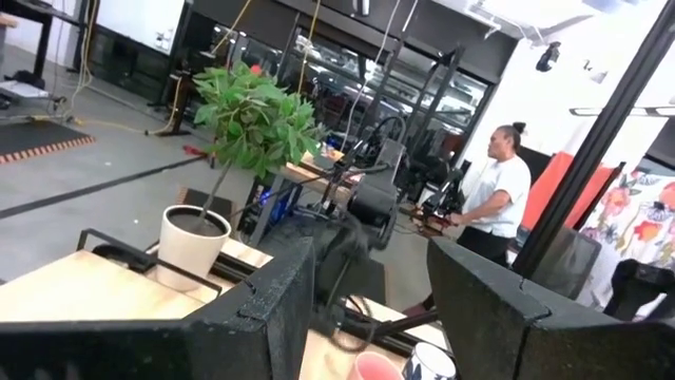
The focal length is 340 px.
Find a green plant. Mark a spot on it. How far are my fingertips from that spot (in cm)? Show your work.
Where the fingertips would meet: pixel (372, 252), depth ≈ 11.0 cm
Green plant: pixel (258, 117), depth ≈ 57.8 cm
Forward = object depth - fingertip depth = 57.8 - 11.0 = 46.8 cm
Right of the fingertips ≈ -14.9 cm
Down from the fingertips ≈ -14.7 cm
Distance = sqrt(forward^2 + right^2 + down^2) = sqrt(46.8^2 + (-14.9)^2 + (-14.7)^2) = 51.3 cm
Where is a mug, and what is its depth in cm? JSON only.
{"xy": [432, 357], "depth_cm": 67.0}
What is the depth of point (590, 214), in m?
3.058
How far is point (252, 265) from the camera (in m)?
0.929
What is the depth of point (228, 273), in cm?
84.1
